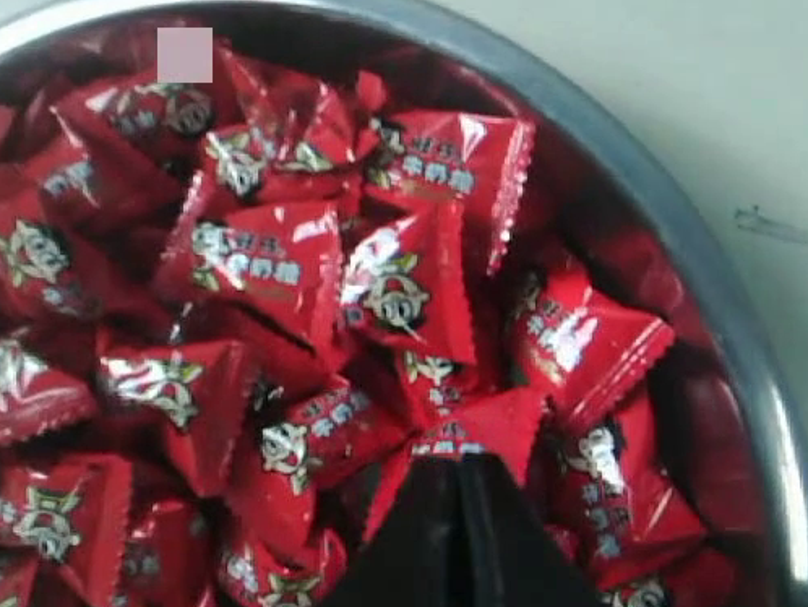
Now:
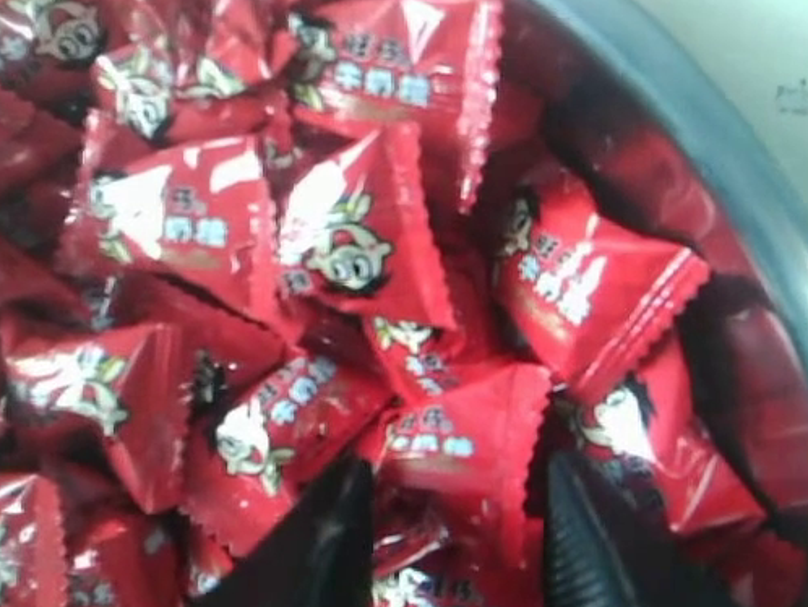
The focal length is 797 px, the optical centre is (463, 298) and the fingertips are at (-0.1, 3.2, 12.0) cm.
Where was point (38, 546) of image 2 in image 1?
[105, 514]
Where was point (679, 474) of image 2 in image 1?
[642, 498]
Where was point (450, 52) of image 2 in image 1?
[492, 157]
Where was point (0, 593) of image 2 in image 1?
[65, 553]
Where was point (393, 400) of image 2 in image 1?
[411, 428]
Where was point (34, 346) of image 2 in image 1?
[126, 350]
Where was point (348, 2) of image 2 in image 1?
[417, 113]
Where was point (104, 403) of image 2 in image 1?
[181, 399]
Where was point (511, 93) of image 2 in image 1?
[535, 191]
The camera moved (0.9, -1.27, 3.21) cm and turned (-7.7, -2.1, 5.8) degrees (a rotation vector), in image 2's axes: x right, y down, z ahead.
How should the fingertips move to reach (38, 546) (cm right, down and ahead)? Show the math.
Same point in image 1: (105, 514)
Lens distortion: small
With the camera's turn undone = (105, 514) rotated by (7.7, 2.1, -5.8) degrees = (167, 432)
Shift in x = 167 - 38 = 129 px
Pixels from centre = 167 - 463 = -296 px
Depth = (focal length * move right - pixels from centre * move ahead) / shift = (797 * 0.9 - (-296) * 3.21) / 129 = (717.3 - (-950.16)) / 129 = 1667.46 / 129 = 12.9 cm
Right of the camera = (x - centre x) * depth / focal length = (38 - 463) * 12.9 / 797 = -6.9 cm
Down from the camera = (y - centre y) * depth / focal length = (546 - 298) * 12.9 / 797 = 4.0 cm
From the fingertips = (right, down, depth) - fingertips = (-6.9, 4.0, 12.9) - (-0.1, 3.2, 12.0) = (-6.8, 0.8, 0.9) cm
If I closed now, would that point be between the fingertips? no
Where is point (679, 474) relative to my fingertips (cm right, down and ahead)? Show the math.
Same point in image 1: (642, 498)
Lens distortion: small
With the camera's turn undone = (642, 498) rotated by (7.7, 2.1, -5.8) degrees = (682, 369)
Shift in y = 369 - 474 = -105 px
Pixels from centre = 369 - 298 = 71 px
Depth = (focal length * move down - pixels from centre * move ahead) / shift = (797 * (-1.27) - 71 * 3.21) / (-105) = (-1012.19 - 227.91) / (-105) = -1240.1 / (-105) = 11.8 cm
Right of the camera = (x - centre x) * depth / focal length = (679 - 463) * 11.8 / 797 = 3.2 cm
Down from the camera = (y - centre y) * depth / focal length = (474 - 298) * 11.8 / 797 = 2.6 cm
From the fingertips = (right, down, depth) - fingertips = (3.2, 2.6, 11.8) - (-0.1, 3.2, 12.0) = (3.3, -0.6, -0.2) cm
If I closed now, would that point be between the fingertips? maybe
